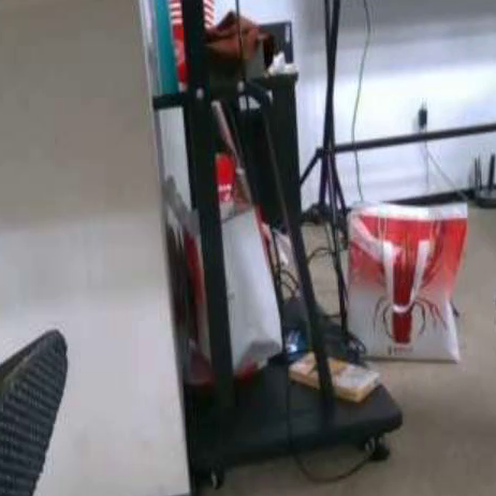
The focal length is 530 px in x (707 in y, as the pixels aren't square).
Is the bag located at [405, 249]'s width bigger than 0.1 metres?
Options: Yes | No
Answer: Yes
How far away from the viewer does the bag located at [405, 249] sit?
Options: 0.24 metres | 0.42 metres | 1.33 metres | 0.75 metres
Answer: 1.33 metres
